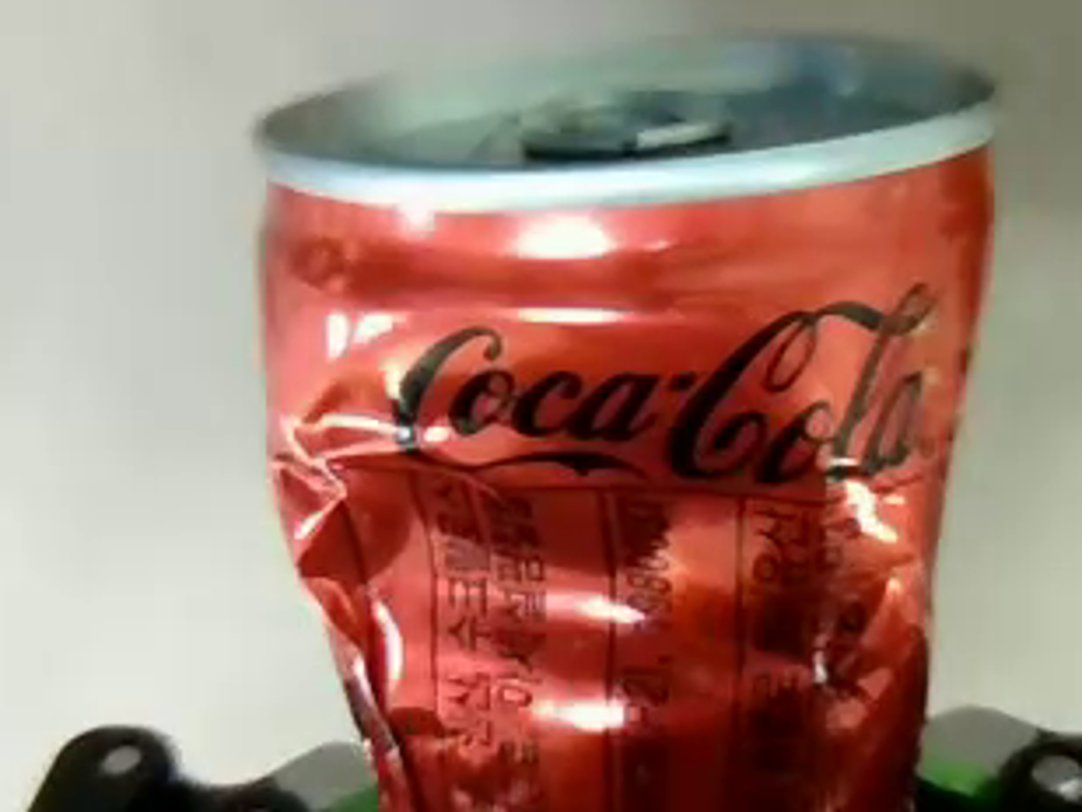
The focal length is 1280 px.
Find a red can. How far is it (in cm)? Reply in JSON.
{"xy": [621, 316], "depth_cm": 8.5}
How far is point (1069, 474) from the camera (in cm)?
18.3
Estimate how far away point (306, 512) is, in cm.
9.8
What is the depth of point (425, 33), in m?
0.17
